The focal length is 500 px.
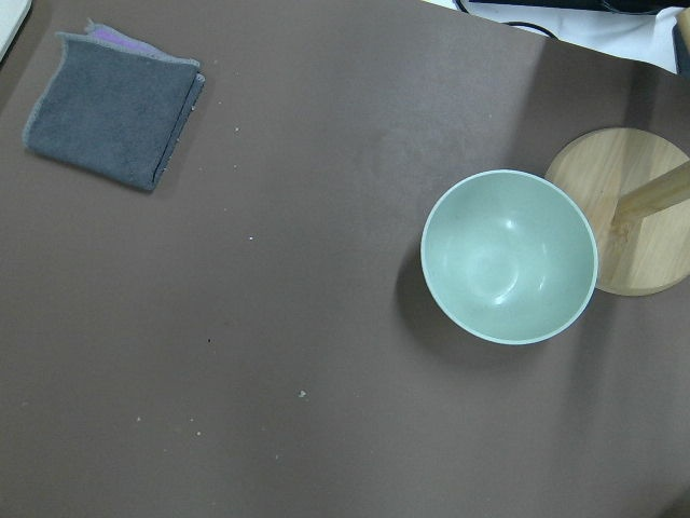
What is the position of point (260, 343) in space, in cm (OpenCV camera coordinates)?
(-7.2, 7.2, 41.6)

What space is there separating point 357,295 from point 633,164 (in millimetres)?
269

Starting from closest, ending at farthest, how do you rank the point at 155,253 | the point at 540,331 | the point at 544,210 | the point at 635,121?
the point at 540,331
the point at 544,210
the point at 155,253
the point at 635,121

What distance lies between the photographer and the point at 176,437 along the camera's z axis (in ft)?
1.315

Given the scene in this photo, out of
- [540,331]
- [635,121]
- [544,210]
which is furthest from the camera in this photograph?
[635,121]

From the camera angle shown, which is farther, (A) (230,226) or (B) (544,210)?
(A) (230,226)

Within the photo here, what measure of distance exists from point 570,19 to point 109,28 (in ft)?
1.669

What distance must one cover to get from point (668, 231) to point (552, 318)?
0.483 feet

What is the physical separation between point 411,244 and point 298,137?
140 millimetres

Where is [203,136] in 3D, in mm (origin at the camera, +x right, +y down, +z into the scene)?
(-129, -109, 448)

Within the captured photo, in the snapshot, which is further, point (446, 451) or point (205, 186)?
point (205, 186)

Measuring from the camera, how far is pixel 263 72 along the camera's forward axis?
1.512 feet

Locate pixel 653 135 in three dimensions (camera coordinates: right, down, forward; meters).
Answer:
(0.275, -0.109, 0.445)

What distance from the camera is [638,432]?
16.06 inches

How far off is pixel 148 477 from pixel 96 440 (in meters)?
0.051

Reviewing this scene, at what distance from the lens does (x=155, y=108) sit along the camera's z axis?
1.448 feet

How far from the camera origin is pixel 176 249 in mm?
429

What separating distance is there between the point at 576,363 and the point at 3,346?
0.476 m

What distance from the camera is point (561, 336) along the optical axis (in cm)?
42.1

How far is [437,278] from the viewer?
395 millimetres

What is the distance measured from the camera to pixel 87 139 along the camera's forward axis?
43.6 cm

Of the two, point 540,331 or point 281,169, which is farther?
point 281,169

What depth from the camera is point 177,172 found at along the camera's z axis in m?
0.442
